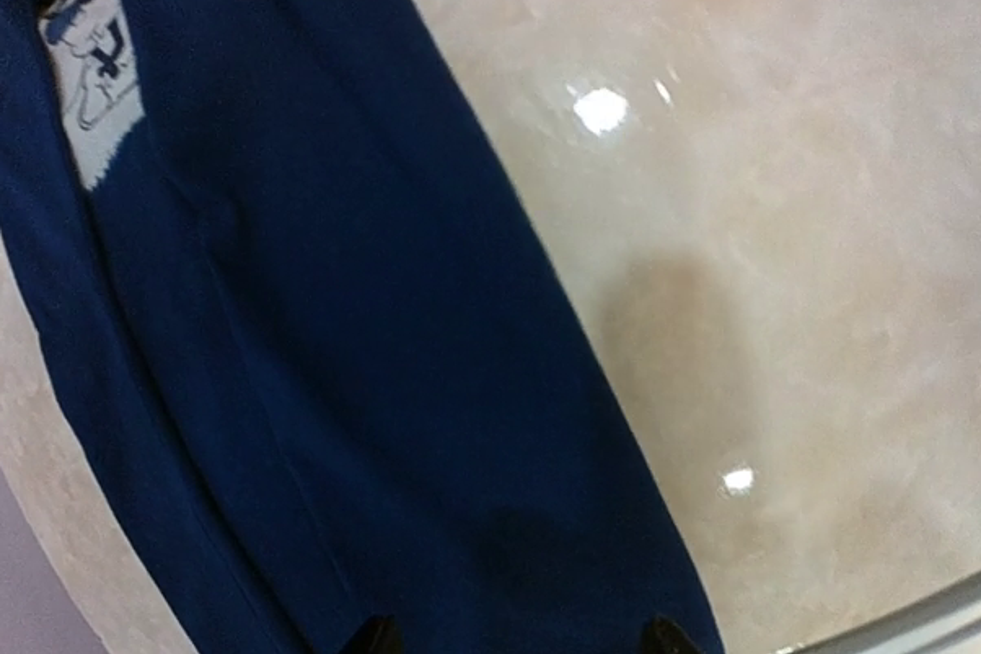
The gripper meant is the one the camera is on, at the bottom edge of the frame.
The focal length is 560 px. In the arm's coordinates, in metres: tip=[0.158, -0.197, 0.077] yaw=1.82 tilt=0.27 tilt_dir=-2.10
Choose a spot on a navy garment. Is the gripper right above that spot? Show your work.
Navy garment: pixel (334, 395)
Spot straight below the gripper: (566, 480)
Gap right in the image ≈ -0.072 m
Gap up in the image ≈ 0.022 m
Image right, in the arm's axes = (cos(yaw), sin(yaw)) = (cos(1.82), sin(1.82)) = (-0.247, 0.969)
Image up, in the arm's axes = (-sin(yaw), cos(yaw)) = (-0.969, -0.247)
Move = gap right × image right + gap up × image up = -0.072 × (-0.247, 0.969) + 0.022 × (-0.969, -0.247) = (-0.004, -0.075) m
New position = tip + move = (0.158, -0.197) + (-0.004, -0.075) = (0.154, -0.272) m
Length of the move = √((-0.004)² + (-0.075)²) = 0.075 m
Lined up (within 0.02 m)? 0.075 ≥ 0.02, so no
